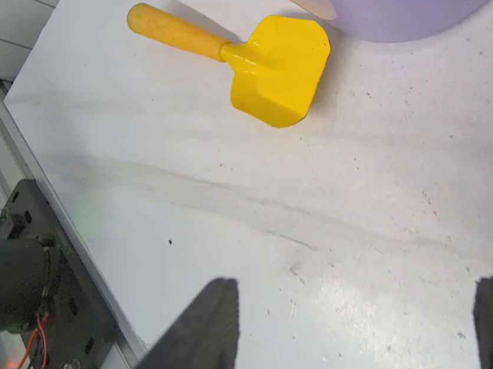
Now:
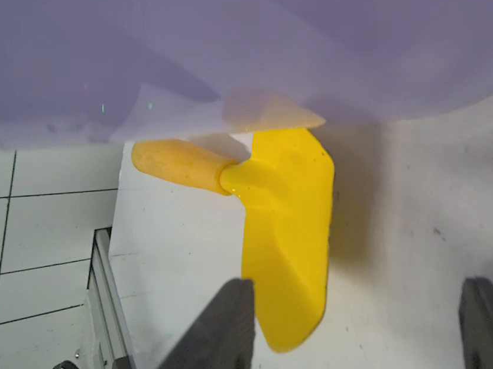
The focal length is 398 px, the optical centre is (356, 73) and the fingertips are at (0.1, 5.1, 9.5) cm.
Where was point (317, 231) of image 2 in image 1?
[305, 87]
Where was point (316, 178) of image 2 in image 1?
[311, 61]
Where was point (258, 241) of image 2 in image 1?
[249, 93]
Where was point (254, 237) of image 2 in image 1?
[243, 87]
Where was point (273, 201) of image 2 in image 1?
[266, 73]
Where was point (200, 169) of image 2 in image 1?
[204, 39]
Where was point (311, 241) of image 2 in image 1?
[299, 92]
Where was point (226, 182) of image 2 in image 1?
[226, 52]
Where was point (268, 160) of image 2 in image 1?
[264, 45]
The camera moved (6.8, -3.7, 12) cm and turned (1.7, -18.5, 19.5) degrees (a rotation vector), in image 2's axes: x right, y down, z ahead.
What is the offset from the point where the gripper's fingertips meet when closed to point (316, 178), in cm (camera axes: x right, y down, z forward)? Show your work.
In image 1: (311, 61)
Lens distortion: small
Corrected for the turn = (311, 61) rotated by (-1.7, 18.5, -19.5) degrees = (439, 66)
Disparity in x = 439 - 316 = 123 px
Pixels from centre = 439 - 356 = 83 px
Depth = (focal length × move right - pixels from centre × move ahead) / disparity = (398 × 6.8 - 83 × 12) / 123 = (2706.4 - 996) / 123 = 1710.4 / 123 = 13.9 cm
Right of the camera ≈ -1.4 cm
Down from the camera ≈ 3.4 cm
Offset = (right, down, depth) - fingertips = (-1.4, 3.4, 13.9) - (0.1, 5.1, 9.5) = (-1.5, -1.7, 4.4) cm
If I closed now, would that point be between the fingertips? no
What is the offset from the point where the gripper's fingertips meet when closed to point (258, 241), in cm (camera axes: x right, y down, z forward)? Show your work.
In image 1: (249, 93)
Lens distortion: small
Corrected for the turn = (249, 93) rotated by (-1.7, 18.5, -19.5) degrees = (392, 116)
Disparity in x = 392 - 258 = 134 px
Pixels from centre = 392 - 356 = 36 px
Depth = (focal length × move right - pixels from centre × move ahead) / disparity = (398 × 6.8 - 36 × 12) / 134 = (2706.4 - 432) / 134 = 2274.4 / 134 = 17.0 cm
Right of the camera ≈ -4.2 cm
Down from the camera ≈ 6.7 cm
Offset = (right, down, depth) - fingertips = (-4.2, 6.7, 17.0) - (0.1, 5.1, 9.5) = (-4.3, 1.6, 7.5) cm
If I closed now, would that point be between the fingertips? no
